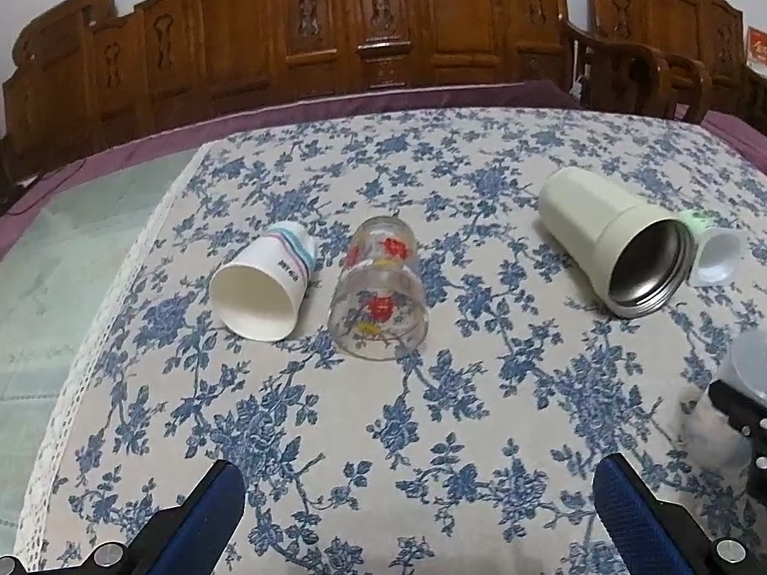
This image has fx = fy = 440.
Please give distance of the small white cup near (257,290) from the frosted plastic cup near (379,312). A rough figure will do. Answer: Around 9 centimetres.
